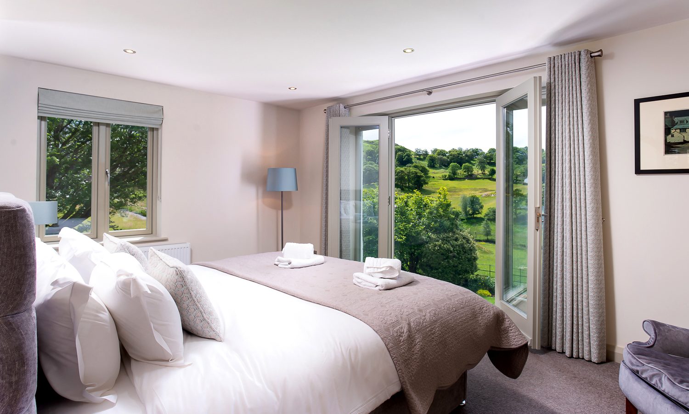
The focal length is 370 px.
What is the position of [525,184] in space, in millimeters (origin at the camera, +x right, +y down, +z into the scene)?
(1515, -191, 3105)

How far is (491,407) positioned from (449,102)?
2883 mm

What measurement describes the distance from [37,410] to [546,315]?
3219mm

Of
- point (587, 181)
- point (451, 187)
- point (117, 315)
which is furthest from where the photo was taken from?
point (451, 187)

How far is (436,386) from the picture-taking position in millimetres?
1661

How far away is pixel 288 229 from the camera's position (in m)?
5.25

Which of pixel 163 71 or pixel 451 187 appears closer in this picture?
pixel 163 71

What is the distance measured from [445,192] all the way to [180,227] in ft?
12.7

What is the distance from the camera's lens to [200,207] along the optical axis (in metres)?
4.37

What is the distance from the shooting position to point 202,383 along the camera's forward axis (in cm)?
117

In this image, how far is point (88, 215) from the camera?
12.3 ft

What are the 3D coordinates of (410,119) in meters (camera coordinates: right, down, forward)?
(1.07, -1.41, 5.98)

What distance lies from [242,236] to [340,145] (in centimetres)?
170

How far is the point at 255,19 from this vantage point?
8.34ft

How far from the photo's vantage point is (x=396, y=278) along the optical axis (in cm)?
226

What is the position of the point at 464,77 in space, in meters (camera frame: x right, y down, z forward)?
(1.19, -1.28, 3.66)

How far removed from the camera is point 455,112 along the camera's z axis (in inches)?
219

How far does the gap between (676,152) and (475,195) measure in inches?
122

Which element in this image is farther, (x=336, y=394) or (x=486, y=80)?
(x=486, y=80)

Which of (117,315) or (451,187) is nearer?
(117,315)

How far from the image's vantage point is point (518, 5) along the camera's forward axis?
234cm

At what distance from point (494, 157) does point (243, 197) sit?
3.59 metres

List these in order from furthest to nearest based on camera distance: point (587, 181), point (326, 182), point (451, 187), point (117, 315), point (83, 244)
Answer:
1. point (451, 187)
2. point (326, 182)
3. point (587, 181)
4. point (83, 244)
5. point (117, 315)
